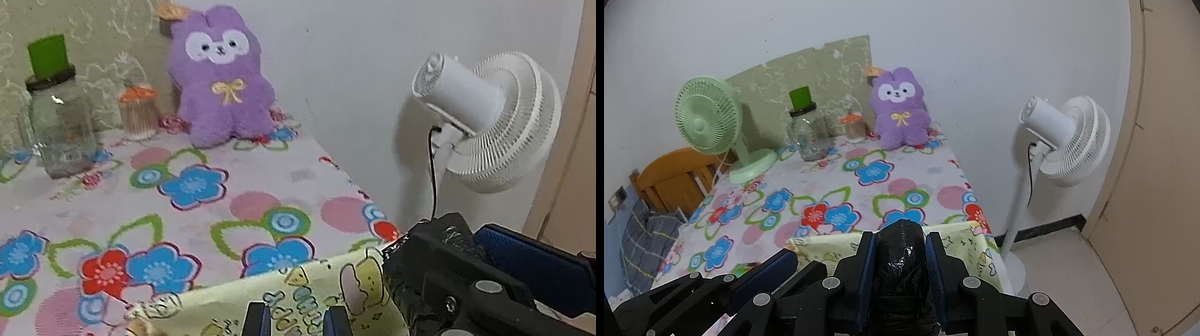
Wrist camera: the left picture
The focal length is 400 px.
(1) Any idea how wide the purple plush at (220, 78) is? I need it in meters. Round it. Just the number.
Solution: 0.12
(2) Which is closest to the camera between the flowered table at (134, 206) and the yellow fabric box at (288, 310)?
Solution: yellow fabric box
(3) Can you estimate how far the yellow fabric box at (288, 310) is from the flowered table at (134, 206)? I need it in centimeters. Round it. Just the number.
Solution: 28
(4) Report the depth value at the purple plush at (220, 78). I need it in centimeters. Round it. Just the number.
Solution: 50
